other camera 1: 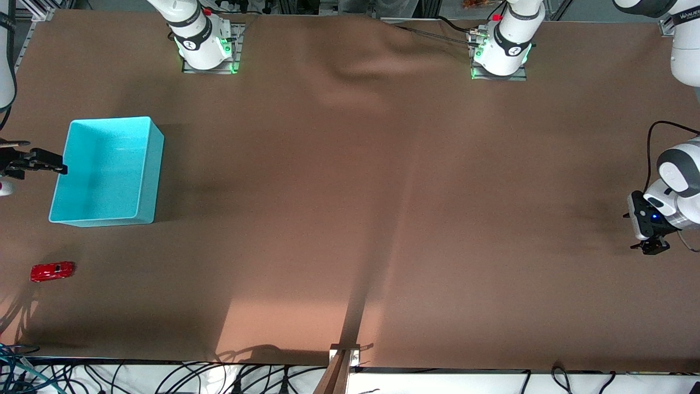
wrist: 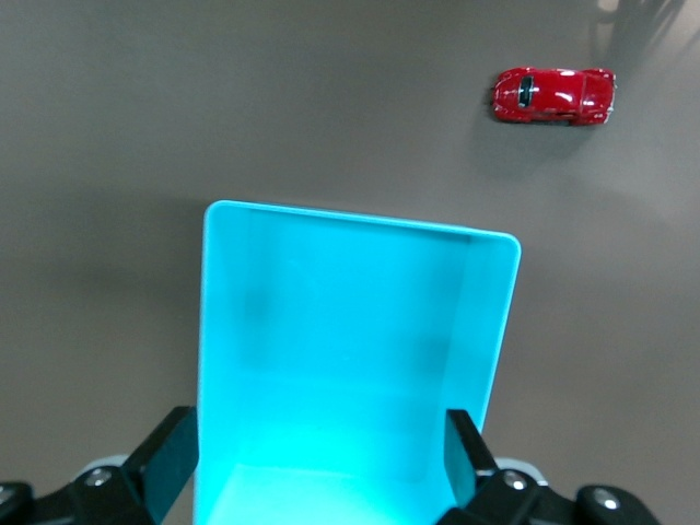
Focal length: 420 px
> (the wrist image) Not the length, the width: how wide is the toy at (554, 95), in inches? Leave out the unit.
1.7
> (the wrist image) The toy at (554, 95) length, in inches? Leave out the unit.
4.0
